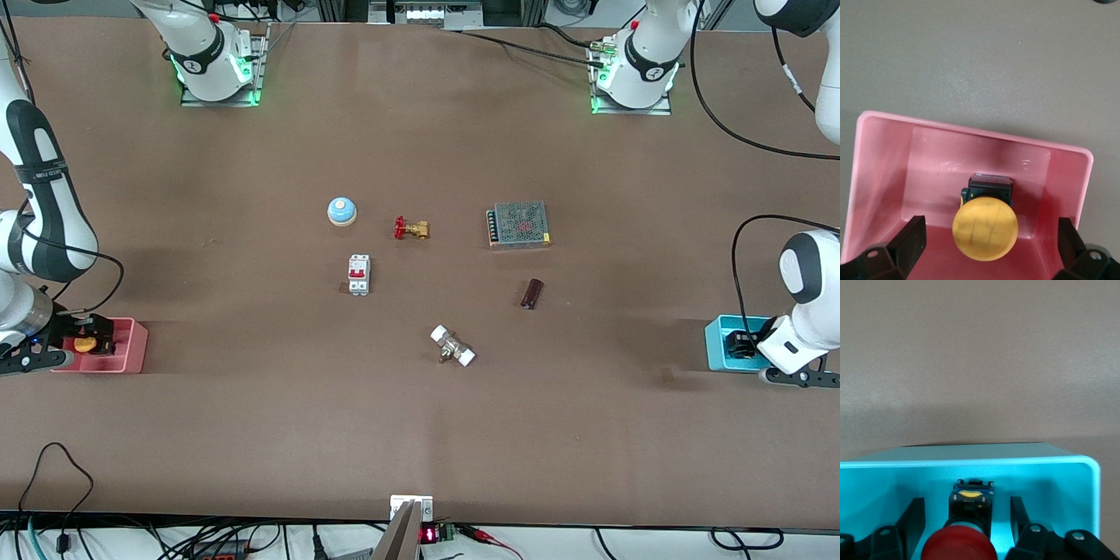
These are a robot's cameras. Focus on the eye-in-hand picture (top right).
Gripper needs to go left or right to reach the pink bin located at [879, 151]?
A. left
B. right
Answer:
A.
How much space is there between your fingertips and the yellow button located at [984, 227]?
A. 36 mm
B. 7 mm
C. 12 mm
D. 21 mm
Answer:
A.
